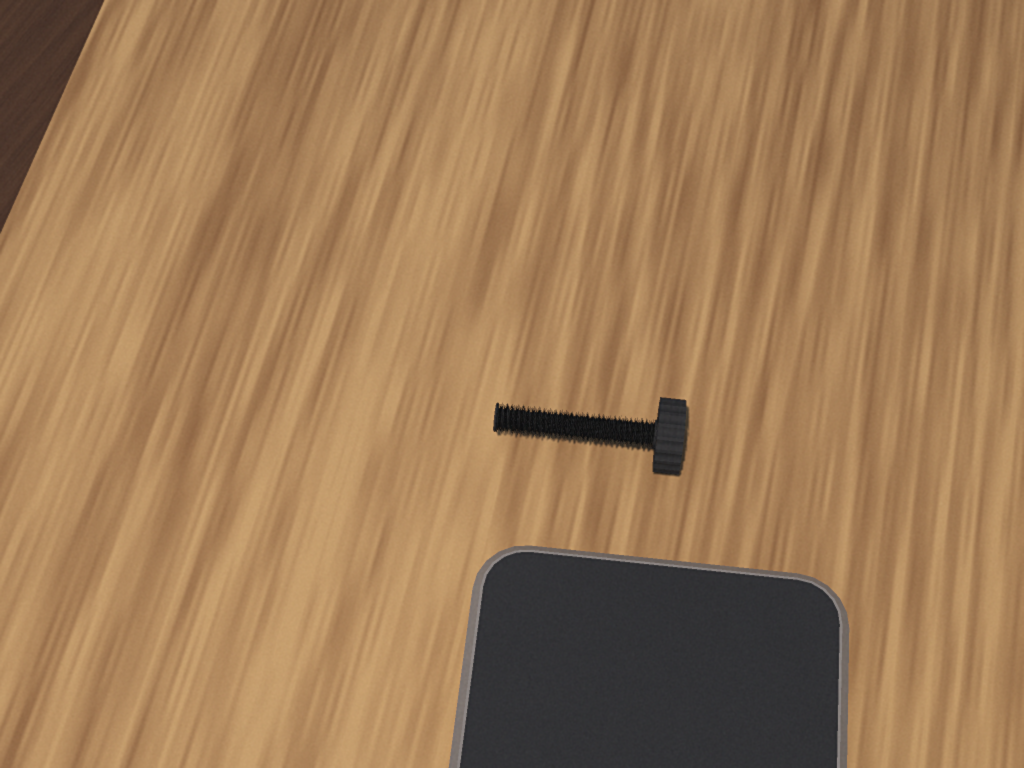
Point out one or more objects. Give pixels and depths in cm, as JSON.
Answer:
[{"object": "bolt", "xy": [609, 429], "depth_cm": 32.0}]

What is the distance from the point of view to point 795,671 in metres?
0.298

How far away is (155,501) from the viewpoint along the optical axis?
1.059ft

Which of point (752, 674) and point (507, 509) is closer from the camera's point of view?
point (752, 674)

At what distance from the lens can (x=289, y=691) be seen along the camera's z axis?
0.304 meters

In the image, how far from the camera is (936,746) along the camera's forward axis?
11.80 inches

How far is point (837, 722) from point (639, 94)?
0.486 ft

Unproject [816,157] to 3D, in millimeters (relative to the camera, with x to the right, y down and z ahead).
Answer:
(66, -49, 362)

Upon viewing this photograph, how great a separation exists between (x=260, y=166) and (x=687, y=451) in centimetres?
11.2

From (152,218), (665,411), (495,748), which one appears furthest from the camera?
(152,218)

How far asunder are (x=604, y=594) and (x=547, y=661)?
0.054 ft

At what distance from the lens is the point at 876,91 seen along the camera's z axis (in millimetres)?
371

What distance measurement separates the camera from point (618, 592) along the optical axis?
0.305 meters

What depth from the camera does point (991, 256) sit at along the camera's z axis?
350 mm

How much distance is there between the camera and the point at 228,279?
347mm

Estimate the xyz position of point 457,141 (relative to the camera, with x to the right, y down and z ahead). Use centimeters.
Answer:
(-1.2, -5.3, 36.4)

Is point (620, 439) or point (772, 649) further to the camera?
point (620, 439)

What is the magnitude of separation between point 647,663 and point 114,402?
11.8 centimetres
